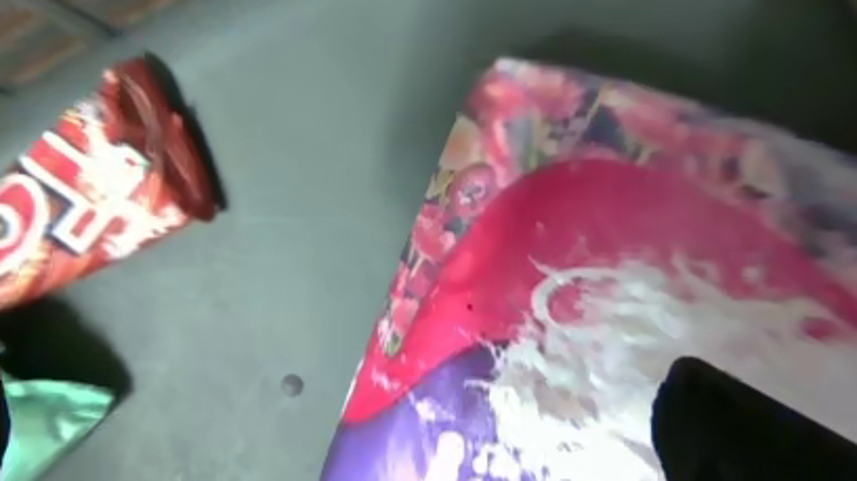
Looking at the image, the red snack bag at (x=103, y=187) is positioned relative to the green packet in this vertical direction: up.
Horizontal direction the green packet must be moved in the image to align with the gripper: right.
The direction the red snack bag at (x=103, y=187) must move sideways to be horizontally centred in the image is right.
